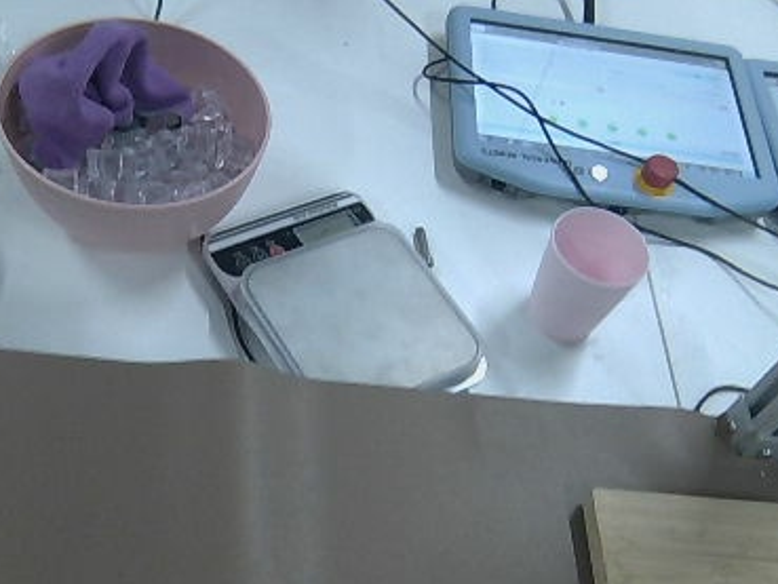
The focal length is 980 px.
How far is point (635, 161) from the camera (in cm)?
86.6
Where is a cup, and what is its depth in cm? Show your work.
Location: (595, 256)
Opposite edges: (534, 318), (625, 221)
Size in the image = √((625 - 534)² + (318 - 221)²) = 133 px
True size ≈ 9.9 cm
Depth = focal length · true size / size in the image = 980 · 9.9 / 133 = 72.9 cm
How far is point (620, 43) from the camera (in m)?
0.952
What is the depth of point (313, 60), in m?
0.922
